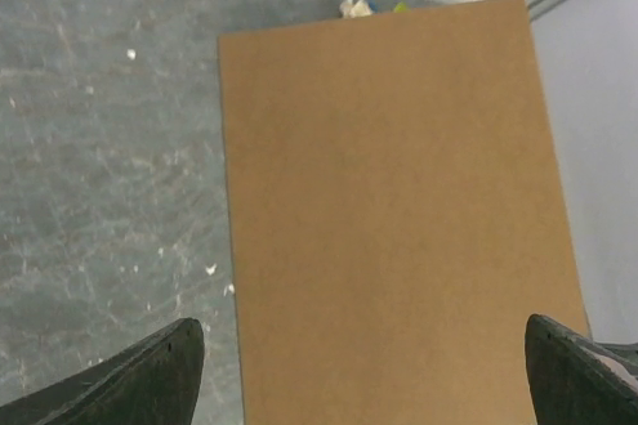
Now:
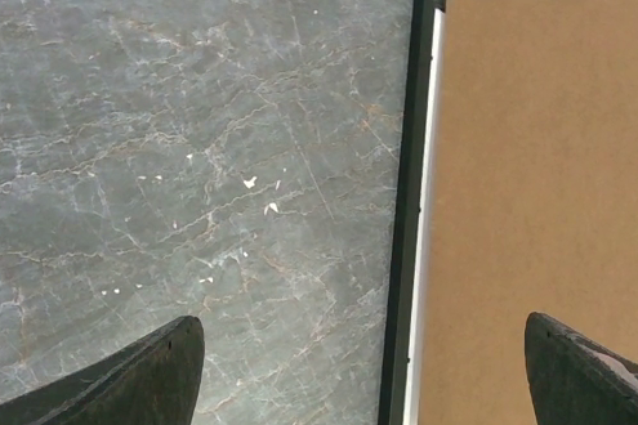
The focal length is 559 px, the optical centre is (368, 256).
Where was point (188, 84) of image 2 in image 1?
[159, 194]
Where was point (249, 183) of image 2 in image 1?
[210, 270]
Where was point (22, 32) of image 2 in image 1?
[30, 164]
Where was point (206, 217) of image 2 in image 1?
[175, 298]
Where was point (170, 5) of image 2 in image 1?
[145, 136]
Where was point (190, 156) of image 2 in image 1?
[161, 250]
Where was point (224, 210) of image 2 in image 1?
[190, 292]
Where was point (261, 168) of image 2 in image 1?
[220, 257]
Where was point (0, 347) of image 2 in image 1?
hidden
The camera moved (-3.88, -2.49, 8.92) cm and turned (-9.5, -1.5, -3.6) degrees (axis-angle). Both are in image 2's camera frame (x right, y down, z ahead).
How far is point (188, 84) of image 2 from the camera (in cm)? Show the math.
In image 1: (159, 194)
Lens distortion: small
Corrected for the turn = (159, 194) rotated by (9.5, 1.5, 3.6) degrees = (176, 86)
Parallax in x = 176 - 188 = -12 px
Pixels from centre = 176 - 368 = -192 px
Depth = (focal length * move right - pixels from centre * move ahead) / parallax = (559 * (-3.88) - (-192) * 8.92) / (-12) = (-2168.92 - (-1712.64)) / (-12) = -456.28 / (-12) = 38.0 cm
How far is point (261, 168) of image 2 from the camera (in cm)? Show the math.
In image 1: (220, 257)
Lens distortion: small
Corrected for the turn = (220, 257) rotated by (9.5, 1.5, 3.6) degrees = (237, 155)
Parallax in x = 237 - 261 = -24 px
Pixels from centre = 237 - 368 = -131 px
Depth = (focal length * move right - pixels from centre * move ahead) / parallax = (559 * (-3.88) - (-131) * 8.92) / (-24) = (-2168.92 - (-1168.52)) / (-24) = -1000.4 / (-24) = 41.7 cm
